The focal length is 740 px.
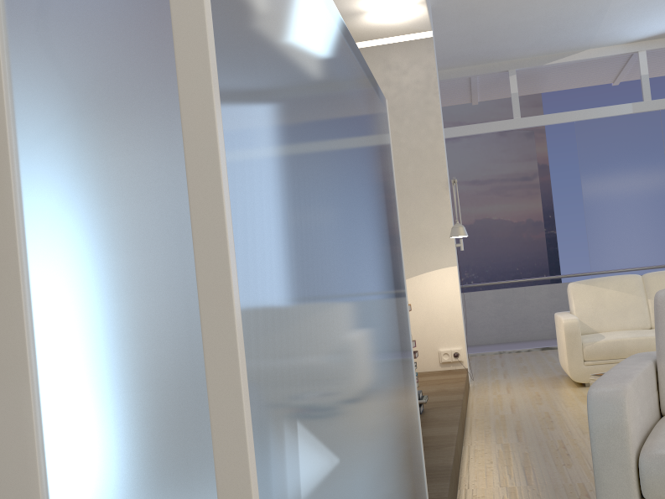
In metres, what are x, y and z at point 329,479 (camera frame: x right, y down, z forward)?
(0.00, 0.32, 1.04)

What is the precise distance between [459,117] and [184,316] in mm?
15363

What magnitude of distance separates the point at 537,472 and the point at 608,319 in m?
3.21

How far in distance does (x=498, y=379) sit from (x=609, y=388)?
460cm

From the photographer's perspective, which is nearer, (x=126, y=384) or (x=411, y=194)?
(x=126, y=384)

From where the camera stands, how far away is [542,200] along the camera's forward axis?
54.1ft

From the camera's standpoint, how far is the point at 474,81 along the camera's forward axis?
9.59 meters

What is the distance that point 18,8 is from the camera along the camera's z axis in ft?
2.60

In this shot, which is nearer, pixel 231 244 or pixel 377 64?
pixel 231 244

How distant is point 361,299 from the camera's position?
4.88 feet

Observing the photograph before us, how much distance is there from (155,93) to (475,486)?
3.03 metres

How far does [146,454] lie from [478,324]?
977cm

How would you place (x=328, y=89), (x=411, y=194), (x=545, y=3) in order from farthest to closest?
(x=545, y=3) → (x=411, y=194) → (x=328, y=89)

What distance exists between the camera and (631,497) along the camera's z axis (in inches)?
90.0

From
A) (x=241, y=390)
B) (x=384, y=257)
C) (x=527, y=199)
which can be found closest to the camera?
(x=241, y=390)

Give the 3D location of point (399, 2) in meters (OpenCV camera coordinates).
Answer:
(0.54, -1.99, 6.06)

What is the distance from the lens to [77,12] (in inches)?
30.7

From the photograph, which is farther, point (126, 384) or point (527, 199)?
point (527, 199)

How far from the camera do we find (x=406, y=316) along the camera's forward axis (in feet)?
7.46

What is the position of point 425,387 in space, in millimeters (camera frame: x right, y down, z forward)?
(715, 1062, 5654)

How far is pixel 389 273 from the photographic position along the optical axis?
1976 millimetres

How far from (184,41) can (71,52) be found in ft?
0.41

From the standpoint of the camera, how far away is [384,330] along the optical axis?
1.76 m
